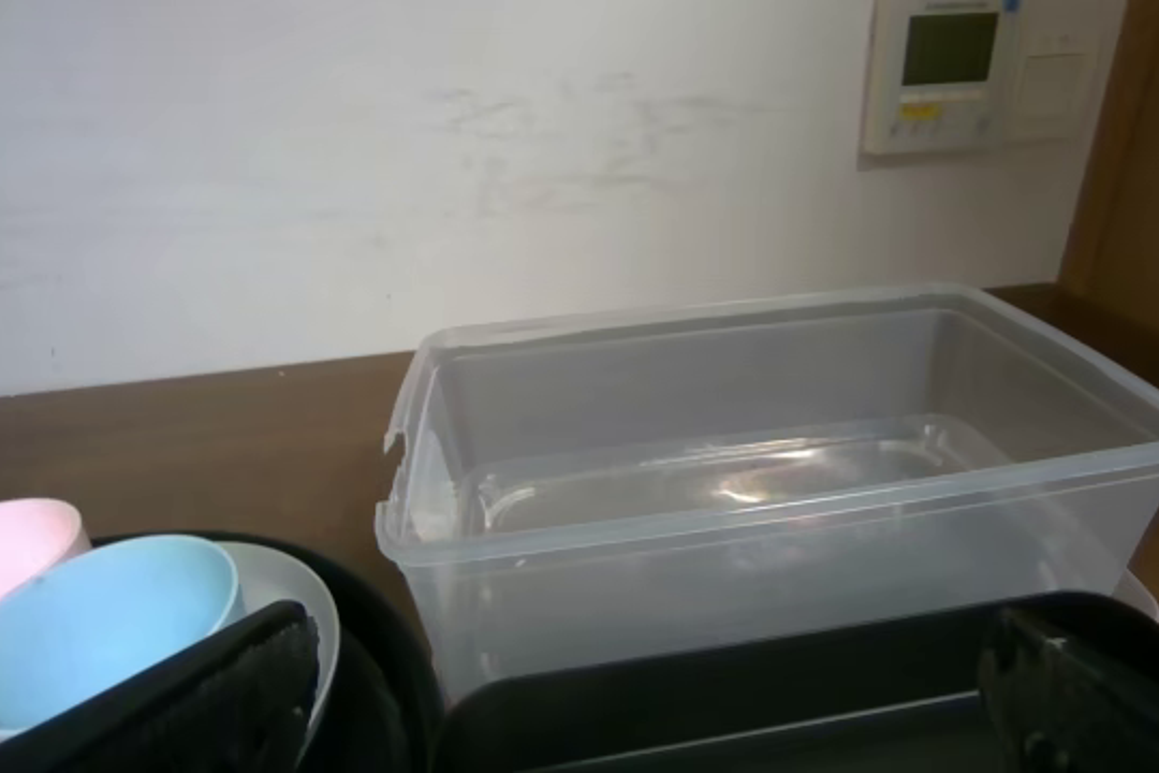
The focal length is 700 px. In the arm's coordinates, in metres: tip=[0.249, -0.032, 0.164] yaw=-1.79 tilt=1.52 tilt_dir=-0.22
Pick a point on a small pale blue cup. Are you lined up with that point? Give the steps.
Small pale blue cup: at (131, 602)
Where the gripper would land if lowered straight down: below the image
Gap right in the image ≈ -0.185 m
Gap up in the image ≈ 0.110 m
Image right, in the arm's axes = (cos(yaw), sin(yaw)) = (cos(-1.79), sin(-1.79)) = (-0.217, -0.976)
Image up, in the arm's axes = (-sin(yaw), cos(yaw)) = (0.976, -0.217)
Move = gap right × image right + gap up × image up = -0.185 × (-0.217, -0.976) + 0.110 × (0.976, -0.217) = (0.148, 0.157) m
New position = tip + move = (0.249, -0.032) + (0.148, 0.157) = (0.397, 0.125) m
Length of the move = √(0.148² + 0.157²) = 0.216 m
Lined up (within 0.02 m)? 0.216 ≥ 0.02, so no
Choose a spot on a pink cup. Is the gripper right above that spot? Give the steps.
Pink cup: at (22, 533)
Where the gripper would land if lowered straight down: below the image
Gap right in the image ≈ -0.243 m
Gap up in the image ≈ 0.138 m
Image right, in the arm's axes = (cos(yaw), sin(yaw)) = (cos(-1.79), sin(-1.79)) = (-0.217, -0.976)
Image up, in the arm's axes = (-sin(yaw), cos(yaw)) = (0.976, -0.217)
Move = gap right × image right + gap up × image up = -0.243 × (-0.217, -0.976) + 0.138 × (0.976, -0.217) = (0.187, 0.207) m
New position = tip + move = (0.249, -0.032) + (0.187, 0.207) = (0.436, 0.175) m
Length of the move = √(0.187² + 0.207²) = 0.279 m
Lined up (within 0.02 m)? 0.279 ≥ 0.02, so no
